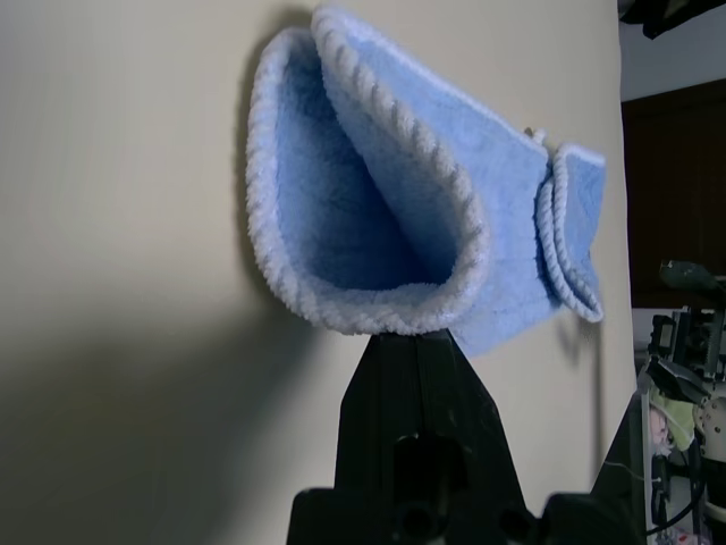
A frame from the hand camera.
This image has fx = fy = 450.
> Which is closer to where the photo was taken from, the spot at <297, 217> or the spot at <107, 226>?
the spot at <107, 226>
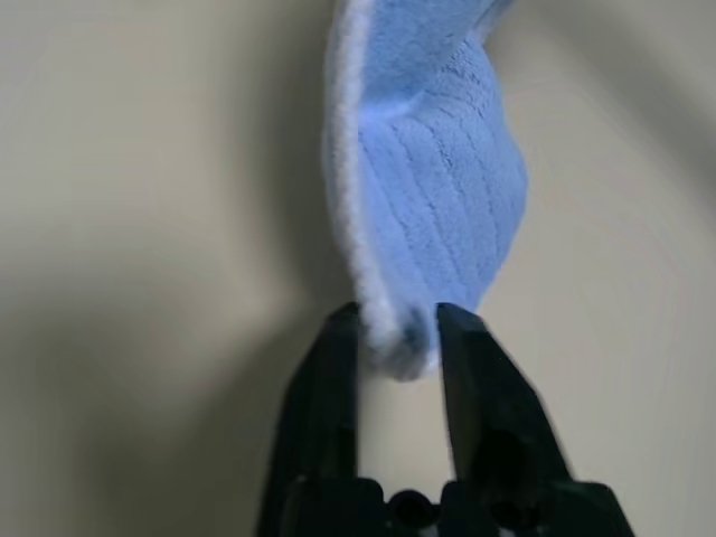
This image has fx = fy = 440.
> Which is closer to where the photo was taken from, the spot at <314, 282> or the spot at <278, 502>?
the spot at <278, 502>
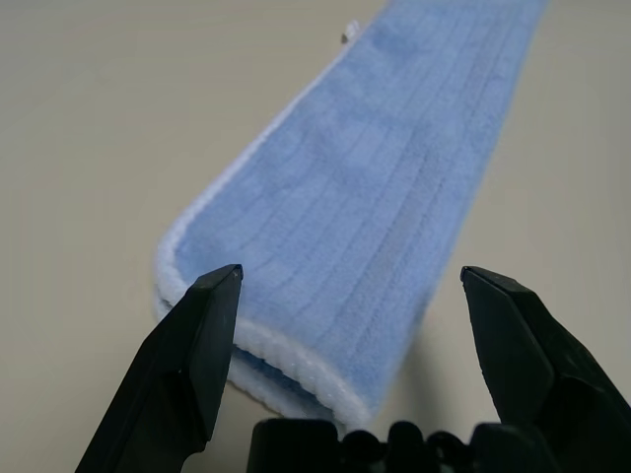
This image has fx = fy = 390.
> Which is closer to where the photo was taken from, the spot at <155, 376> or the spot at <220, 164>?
the spot at <155, 376>
